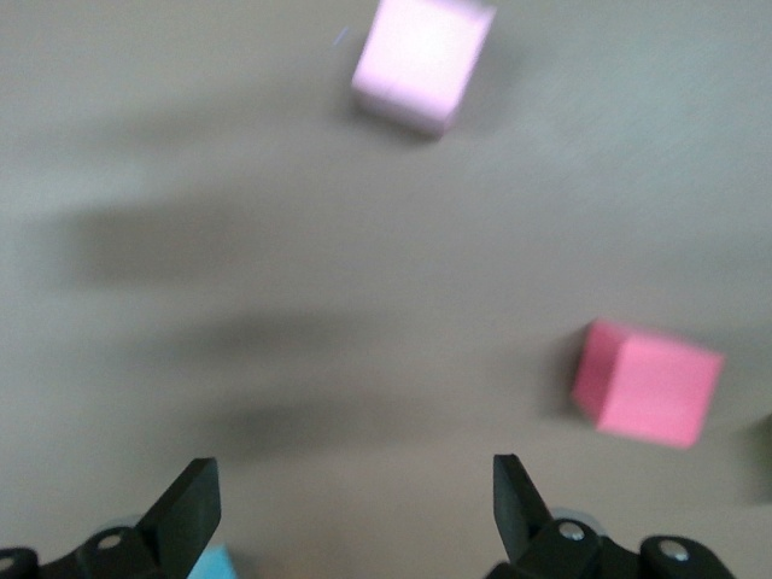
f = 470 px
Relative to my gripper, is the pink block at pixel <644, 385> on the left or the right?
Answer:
right
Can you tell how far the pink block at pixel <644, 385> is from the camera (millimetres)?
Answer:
289 millimetres
